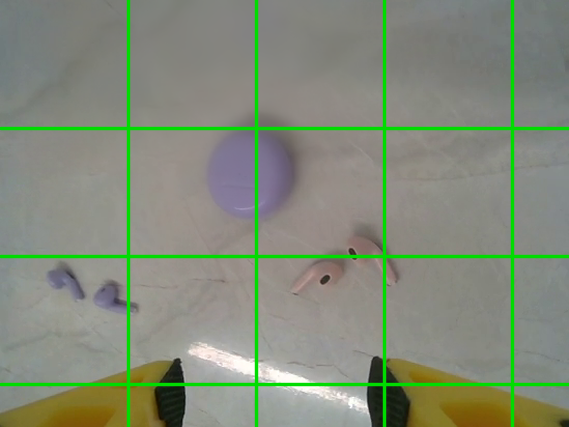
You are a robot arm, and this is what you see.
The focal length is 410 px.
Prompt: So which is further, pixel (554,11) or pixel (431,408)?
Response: Pixel (554,11).

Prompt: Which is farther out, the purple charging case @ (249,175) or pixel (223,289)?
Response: Pixel (223,289).

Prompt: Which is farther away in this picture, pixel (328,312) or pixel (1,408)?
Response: Pixel (1,408).

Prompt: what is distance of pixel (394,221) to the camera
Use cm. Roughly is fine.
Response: Approximately 21 cm.

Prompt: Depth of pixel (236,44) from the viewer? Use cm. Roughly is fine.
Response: Approximately 24 cm.

